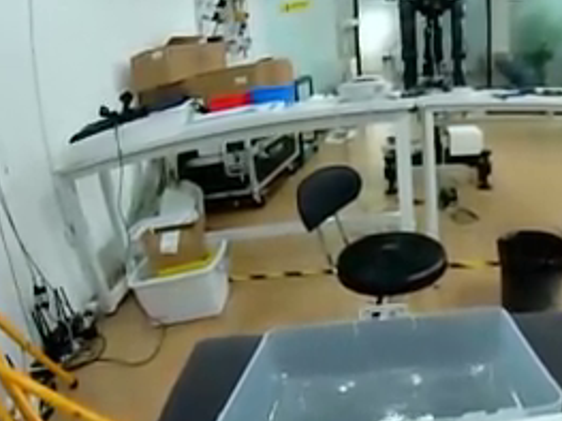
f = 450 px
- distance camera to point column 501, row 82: 5.06 m.
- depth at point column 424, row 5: 2.62 m.
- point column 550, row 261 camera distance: 1.24 m.
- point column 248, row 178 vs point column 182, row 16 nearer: Point column 248, row 178.
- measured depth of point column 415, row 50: 2.78 m.
